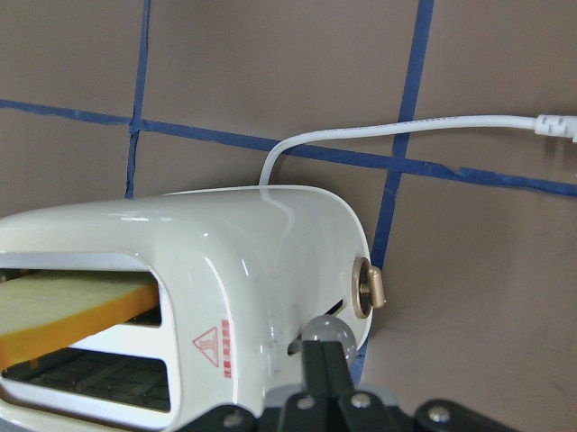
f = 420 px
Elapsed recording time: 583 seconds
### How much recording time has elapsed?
The elapsed recording time is 583 seconds.

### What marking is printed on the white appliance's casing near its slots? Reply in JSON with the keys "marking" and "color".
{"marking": "warning triangle with a strip of text", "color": "red"}

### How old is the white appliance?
The photo can't show how old the appliance is, so I can't tell.

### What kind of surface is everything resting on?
A brown surface with blue lines

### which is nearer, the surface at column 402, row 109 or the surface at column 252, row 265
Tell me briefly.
The surface at column 252, row 265, I think.

